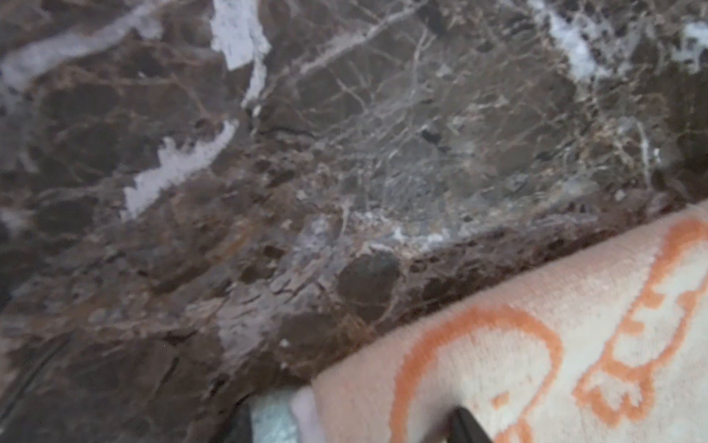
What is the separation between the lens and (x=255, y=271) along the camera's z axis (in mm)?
94

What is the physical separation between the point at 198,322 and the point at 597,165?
112 mm

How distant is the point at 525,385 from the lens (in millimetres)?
103

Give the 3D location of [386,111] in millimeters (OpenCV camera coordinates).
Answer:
(8, -25, 95)

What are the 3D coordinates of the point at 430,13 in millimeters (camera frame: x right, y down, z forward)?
(18, -46, 93)

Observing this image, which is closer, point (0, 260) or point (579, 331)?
point (0, 260)

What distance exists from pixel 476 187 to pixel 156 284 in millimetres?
80

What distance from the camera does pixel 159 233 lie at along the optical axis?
0.088 metres

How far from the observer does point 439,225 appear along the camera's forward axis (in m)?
0.104

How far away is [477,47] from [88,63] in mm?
87

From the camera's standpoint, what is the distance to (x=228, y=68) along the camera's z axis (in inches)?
3.34

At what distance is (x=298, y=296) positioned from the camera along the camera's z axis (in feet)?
0.322

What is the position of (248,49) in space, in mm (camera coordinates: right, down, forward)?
(-23, -35, 85)

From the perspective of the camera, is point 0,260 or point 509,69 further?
point 509,69

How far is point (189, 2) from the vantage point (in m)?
0.081

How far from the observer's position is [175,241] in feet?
0.291

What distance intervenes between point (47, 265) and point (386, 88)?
0.270 ft

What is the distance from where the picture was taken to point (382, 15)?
91mm

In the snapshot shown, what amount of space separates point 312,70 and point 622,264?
9.0 centimetres

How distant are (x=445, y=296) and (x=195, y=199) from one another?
2.64 inches

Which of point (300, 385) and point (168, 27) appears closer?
point (168, 27)
